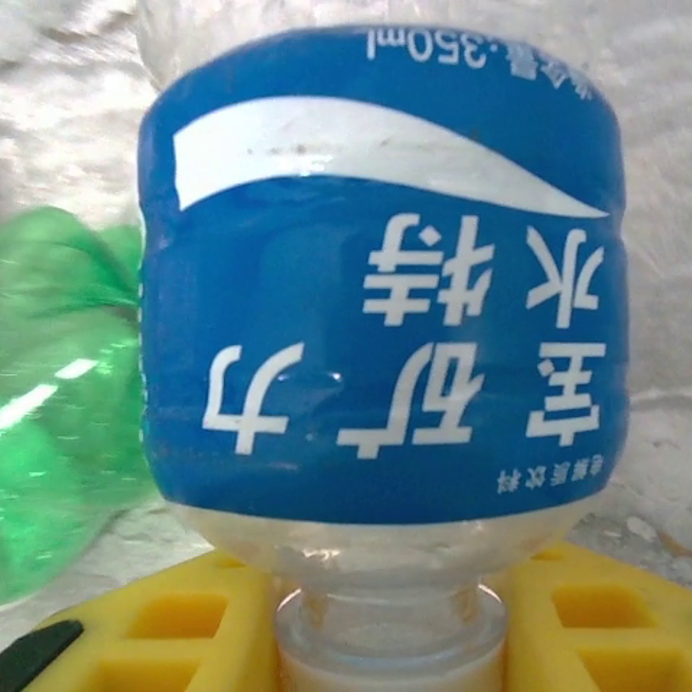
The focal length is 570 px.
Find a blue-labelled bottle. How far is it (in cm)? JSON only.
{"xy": [382, 288], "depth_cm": 5.8}
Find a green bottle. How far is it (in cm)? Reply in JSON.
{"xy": [20, 403], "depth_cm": 9.6}
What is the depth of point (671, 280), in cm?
11.8
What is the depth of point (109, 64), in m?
0.166
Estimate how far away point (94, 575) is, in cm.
15.3
